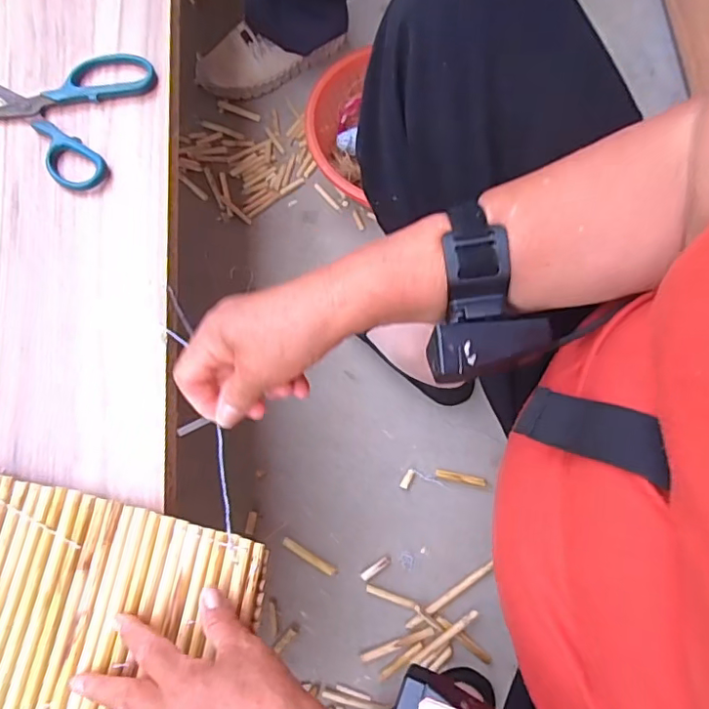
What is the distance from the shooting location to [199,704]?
0.300 meters

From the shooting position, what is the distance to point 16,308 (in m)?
0.467

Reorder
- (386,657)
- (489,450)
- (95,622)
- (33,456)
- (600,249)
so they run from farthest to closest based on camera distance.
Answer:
(489,450)
(386,657)
(33,456)
(95,622)
(600,249)

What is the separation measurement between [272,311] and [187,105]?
67.2cm

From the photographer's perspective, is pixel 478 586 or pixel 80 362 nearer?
pixel 80 362

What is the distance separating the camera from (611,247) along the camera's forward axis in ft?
1.001

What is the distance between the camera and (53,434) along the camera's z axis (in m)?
0.440

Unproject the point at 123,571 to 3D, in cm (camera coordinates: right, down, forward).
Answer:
(-16.5, 15.6, 38.1)

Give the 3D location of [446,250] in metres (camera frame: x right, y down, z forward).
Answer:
(0.053, -0.059, 0.317)

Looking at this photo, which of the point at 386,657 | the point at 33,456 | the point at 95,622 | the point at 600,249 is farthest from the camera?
the point at 386,657

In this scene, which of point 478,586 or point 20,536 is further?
point 478,586

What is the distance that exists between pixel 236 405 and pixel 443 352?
14.0 cm

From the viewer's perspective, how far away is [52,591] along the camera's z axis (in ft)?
1.241

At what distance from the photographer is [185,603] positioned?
0.379 metres

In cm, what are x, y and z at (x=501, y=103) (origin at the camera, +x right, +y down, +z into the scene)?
(9.9, -16.8, 38.1)

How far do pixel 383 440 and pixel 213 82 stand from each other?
59.2cm

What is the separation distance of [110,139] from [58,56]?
0.368 ft

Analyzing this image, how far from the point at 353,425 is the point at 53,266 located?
0.392m

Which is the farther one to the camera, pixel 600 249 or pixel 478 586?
pixel 478 586

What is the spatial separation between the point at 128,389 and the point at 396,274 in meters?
0.264

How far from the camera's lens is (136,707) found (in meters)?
0.327

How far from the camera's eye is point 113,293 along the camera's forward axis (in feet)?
1.544

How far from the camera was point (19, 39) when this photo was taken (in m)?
0.555
